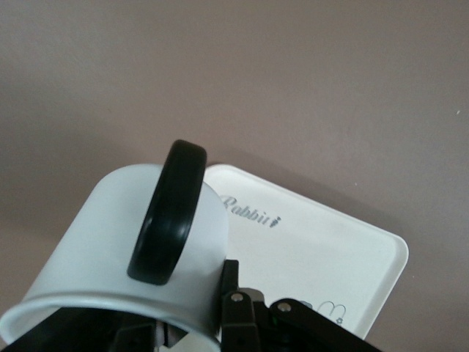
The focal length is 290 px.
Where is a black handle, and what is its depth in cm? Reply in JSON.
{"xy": [165, 229], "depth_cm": 9.3}
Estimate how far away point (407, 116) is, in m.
0.351
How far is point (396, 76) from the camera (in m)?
0.338
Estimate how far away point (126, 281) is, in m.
0.097
